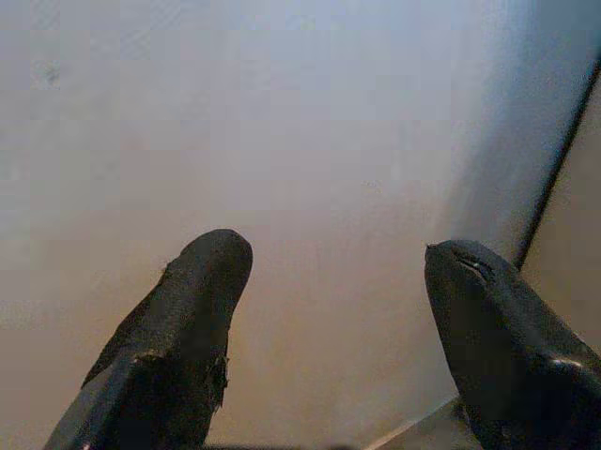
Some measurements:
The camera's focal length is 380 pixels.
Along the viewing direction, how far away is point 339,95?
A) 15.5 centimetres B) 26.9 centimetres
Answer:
B
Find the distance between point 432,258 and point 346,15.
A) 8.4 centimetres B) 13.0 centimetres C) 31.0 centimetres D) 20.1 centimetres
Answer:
D
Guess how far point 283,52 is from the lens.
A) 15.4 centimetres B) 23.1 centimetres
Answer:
B
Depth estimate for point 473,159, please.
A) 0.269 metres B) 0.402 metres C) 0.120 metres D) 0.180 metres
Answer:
B
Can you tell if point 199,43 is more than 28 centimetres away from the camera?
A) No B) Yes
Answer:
A
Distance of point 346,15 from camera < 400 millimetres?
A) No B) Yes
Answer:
B
